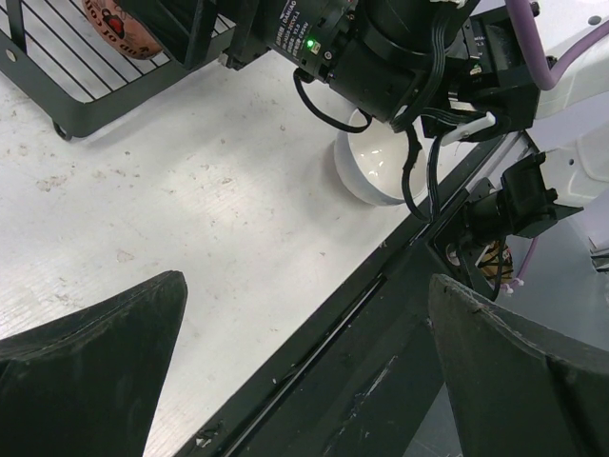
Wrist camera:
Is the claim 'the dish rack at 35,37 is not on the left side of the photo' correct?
no
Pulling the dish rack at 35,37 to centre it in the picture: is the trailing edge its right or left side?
left
